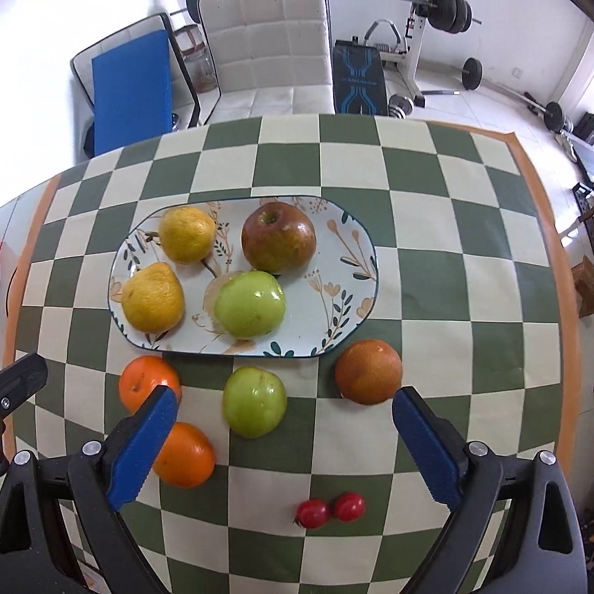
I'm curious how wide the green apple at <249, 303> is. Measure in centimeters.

My estimate is 5.6 cm.

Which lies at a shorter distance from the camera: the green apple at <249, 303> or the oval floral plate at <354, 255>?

Closer: the green apple

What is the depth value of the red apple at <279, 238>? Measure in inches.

Roughly 8.6 in from the viewpoint.

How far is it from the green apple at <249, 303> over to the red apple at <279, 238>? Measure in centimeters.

5.7 cm

